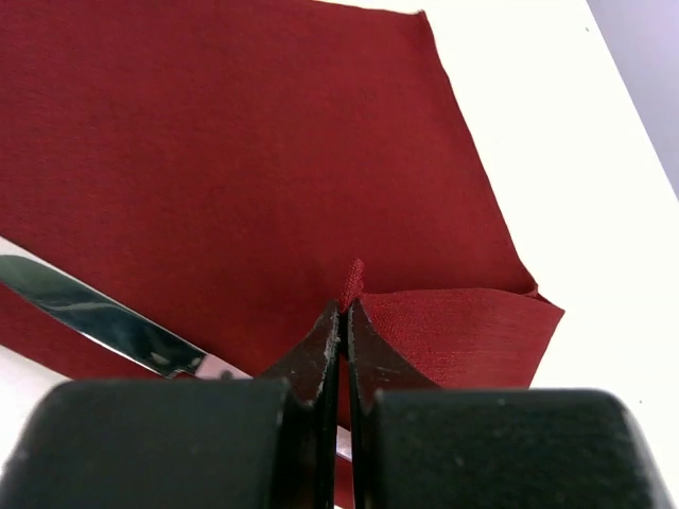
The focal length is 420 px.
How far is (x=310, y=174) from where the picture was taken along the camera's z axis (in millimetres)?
249

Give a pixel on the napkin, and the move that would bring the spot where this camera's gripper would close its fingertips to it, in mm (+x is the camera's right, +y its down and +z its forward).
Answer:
[212,138], offset (-70, -83, 77)

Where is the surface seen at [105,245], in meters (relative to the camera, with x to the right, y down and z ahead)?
(-0.107, -0.005, 0.185)

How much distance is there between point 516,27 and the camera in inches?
16.97

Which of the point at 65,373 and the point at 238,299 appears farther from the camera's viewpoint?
the point at 238,299

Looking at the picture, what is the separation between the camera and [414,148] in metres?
0.30

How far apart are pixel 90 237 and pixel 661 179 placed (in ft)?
1.93

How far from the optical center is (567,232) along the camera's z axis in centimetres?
36.2

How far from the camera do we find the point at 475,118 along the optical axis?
34.7 cm

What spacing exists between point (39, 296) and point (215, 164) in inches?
3.99

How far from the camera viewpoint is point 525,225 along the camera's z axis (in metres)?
0.34

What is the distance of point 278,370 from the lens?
0.09 m

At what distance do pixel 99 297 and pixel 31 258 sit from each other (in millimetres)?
30

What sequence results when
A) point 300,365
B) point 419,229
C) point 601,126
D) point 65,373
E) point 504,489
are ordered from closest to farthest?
point 504,489
point 300,365
point 65,373
point 419,229
point 601,126

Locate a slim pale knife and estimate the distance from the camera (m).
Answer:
[97,313], 0.175 m

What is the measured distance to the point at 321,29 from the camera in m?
0.29

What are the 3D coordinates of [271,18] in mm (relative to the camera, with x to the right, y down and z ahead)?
(-49, -156, 271)

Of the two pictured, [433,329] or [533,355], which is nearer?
[433,329]

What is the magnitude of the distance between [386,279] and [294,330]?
68mm
